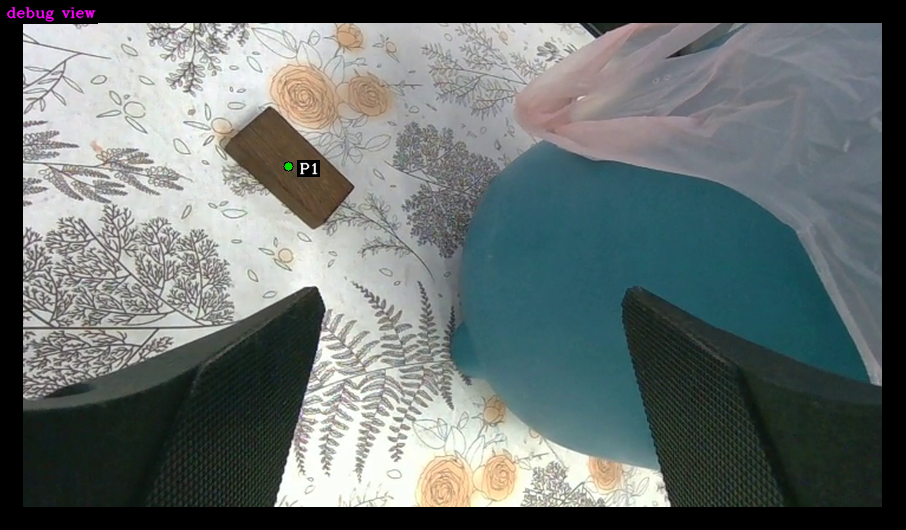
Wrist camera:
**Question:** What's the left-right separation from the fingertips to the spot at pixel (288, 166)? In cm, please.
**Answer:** left: 9.6

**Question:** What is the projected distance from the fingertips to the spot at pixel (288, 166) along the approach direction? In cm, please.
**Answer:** 10.7

